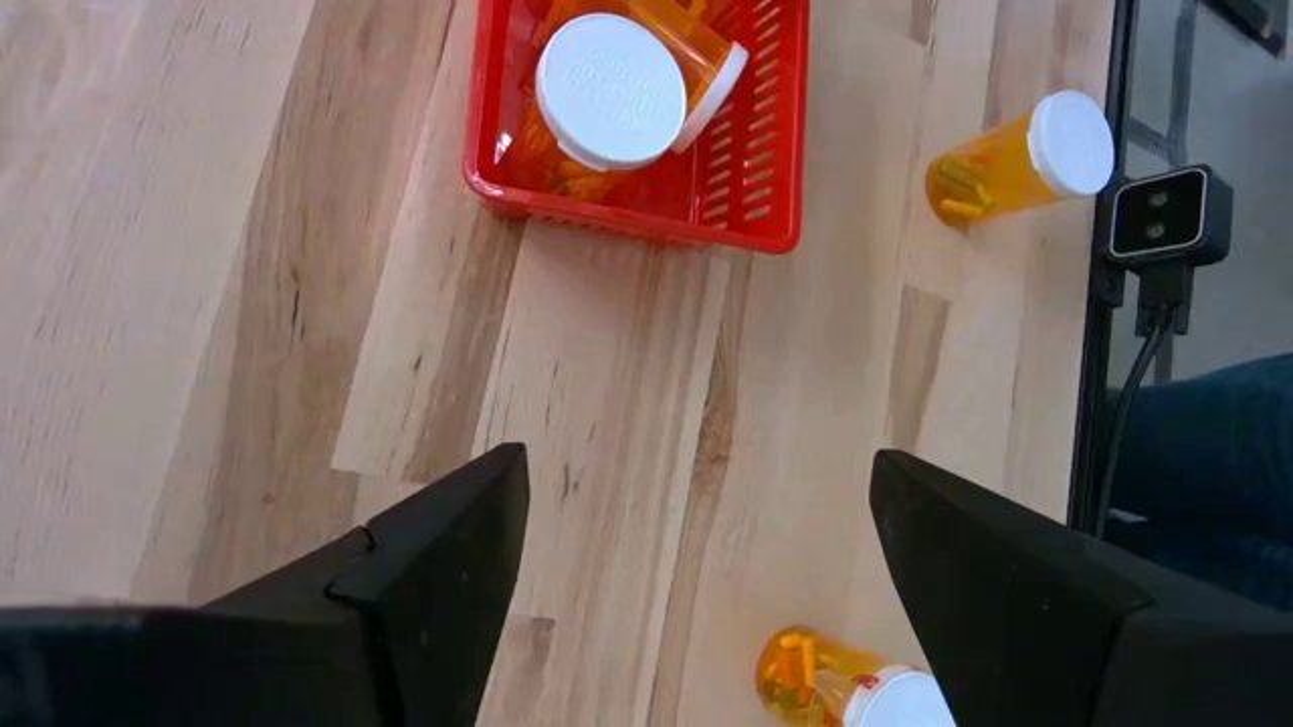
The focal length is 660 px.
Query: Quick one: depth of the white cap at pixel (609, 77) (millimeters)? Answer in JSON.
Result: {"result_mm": 191}
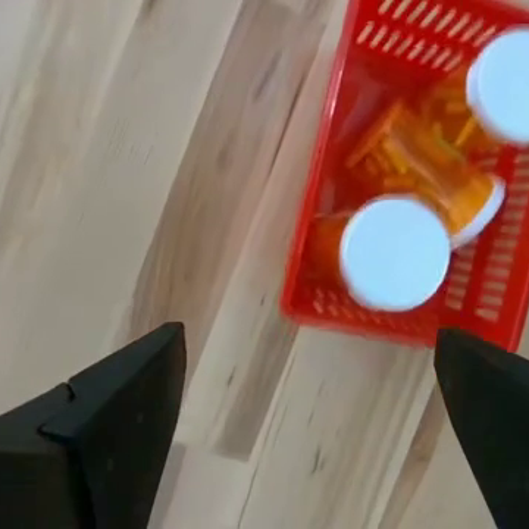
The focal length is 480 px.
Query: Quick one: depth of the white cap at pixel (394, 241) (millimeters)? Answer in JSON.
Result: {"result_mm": 190}
